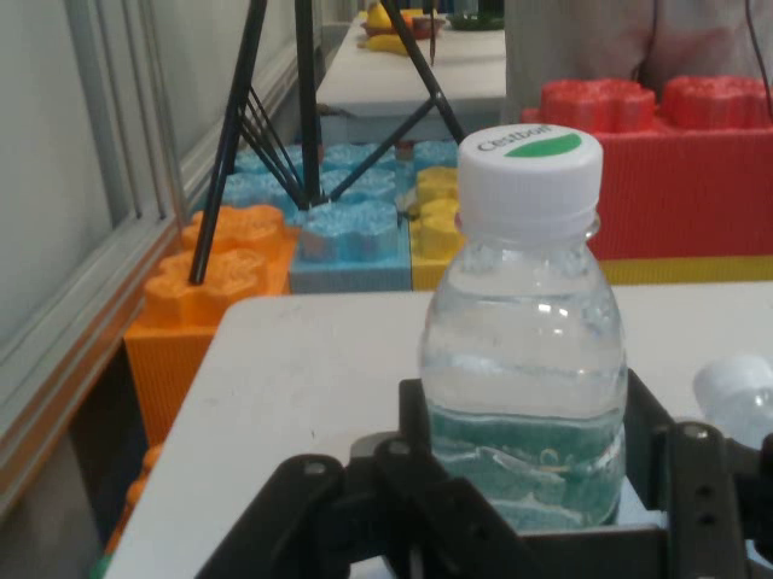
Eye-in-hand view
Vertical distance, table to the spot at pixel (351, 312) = 0 mm
